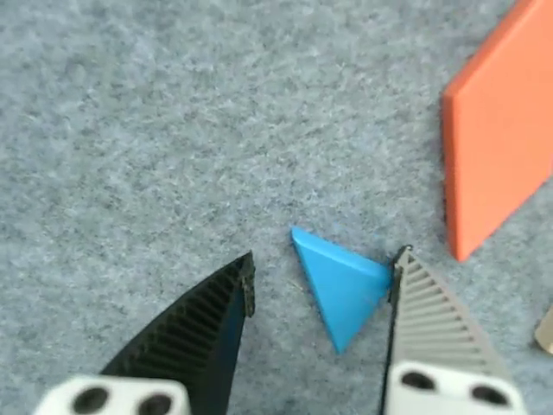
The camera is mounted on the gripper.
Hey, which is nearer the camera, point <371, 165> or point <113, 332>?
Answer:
Point <371, 165> is the nearer one.
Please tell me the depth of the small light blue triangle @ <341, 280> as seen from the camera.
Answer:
Around 11.9 centimeters.
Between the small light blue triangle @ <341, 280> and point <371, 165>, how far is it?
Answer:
About 3.6 centimeters apart.
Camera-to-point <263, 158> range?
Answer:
It's roughly 11.4 centimeters from the lens.
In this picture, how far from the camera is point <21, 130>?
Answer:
The camera is 11.2 centimeters from point <21, 130>.
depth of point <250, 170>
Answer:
Its depth is about 11.5 centimeters.
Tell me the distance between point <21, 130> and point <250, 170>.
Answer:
approx 6.6 centimeters
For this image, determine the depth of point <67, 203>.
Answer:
Estimated at 12.1 centimeters.
